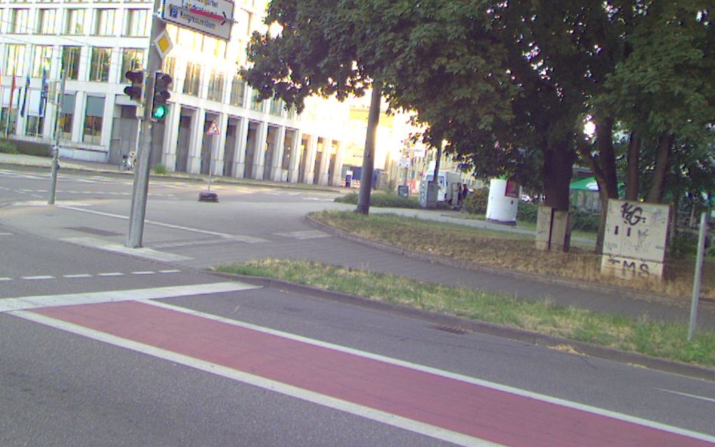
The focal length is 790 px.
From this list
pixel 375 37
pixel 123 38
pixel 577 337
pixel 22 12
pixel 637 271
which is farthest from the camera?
pixel 22 12

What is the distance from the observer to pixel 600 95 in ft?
52.3

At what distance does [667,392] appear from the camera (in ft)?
27.7

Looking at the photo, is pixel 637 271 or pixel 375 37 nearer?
pixel 375 37

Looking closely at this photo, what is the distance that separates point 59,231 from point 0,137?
6231 centimetres

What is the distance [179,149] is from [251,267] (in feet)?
202

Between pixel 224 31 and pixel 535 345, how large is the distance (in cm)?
853

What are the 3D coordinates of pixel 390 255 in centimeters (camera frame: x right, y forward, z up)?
(70, 1784, -68)

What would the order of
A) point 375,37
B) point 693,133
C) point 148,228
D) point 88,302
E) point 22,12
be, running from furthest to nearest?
point 22,12 > point 148,228 > point 375,37 > point 693,133 > point 88,302

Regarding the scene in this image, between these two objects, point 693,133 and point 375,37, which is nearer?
point 693,133

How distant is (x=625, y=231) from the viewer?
16.4 meters

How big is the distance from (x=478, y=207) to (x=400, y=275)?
29.0 metres

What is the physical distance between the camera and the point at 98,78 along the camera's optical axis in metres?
69.2

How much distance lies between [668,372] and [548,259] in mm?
8802

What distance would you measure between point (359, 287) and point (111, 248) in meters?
4.79

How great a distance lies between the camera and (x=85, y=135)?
69844 mm

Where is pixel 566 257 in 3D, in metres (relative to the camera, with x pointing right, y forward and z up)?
(4.73, 18.80, -0.73)

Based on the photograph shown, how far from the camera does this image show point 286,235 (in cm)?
1967

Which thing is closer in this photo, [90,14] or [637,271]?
[637,271]

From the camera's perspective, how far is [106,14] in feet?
225

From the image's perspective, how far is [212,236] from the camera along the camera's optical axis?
17.5 m

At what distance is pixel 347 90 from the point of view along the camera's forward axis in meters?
18.4

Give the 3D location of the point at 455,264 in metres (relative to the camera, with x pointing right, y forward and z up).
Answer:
(2.04, 17.20, -0.84)
